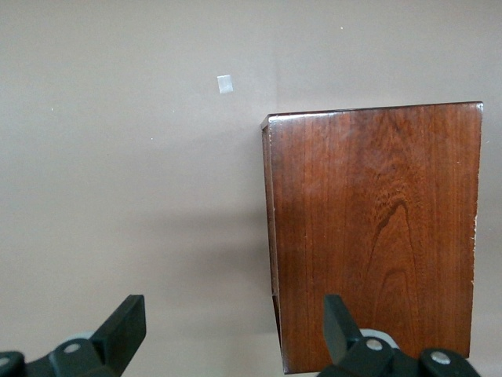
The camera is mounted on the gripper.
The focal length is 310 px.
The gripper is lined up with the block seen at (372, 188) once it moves 15 cm right and 5 cm up.
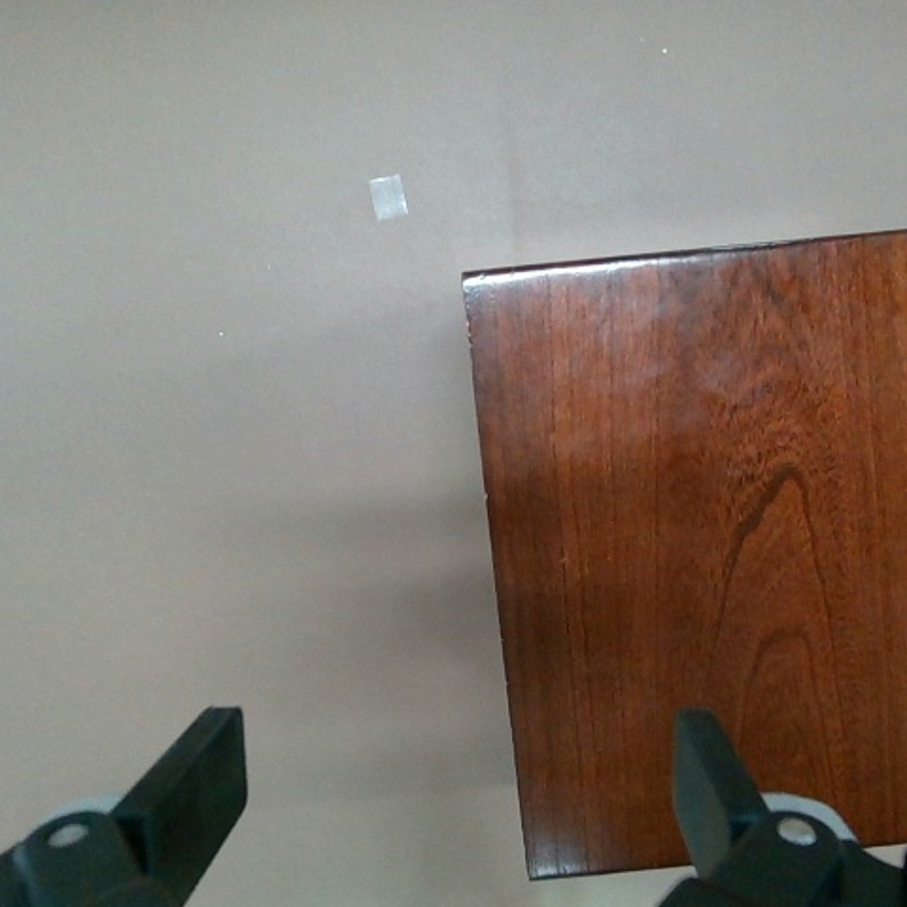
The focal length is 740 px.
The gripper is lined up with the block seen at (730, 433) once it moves 12 cm right and 6 cm up.
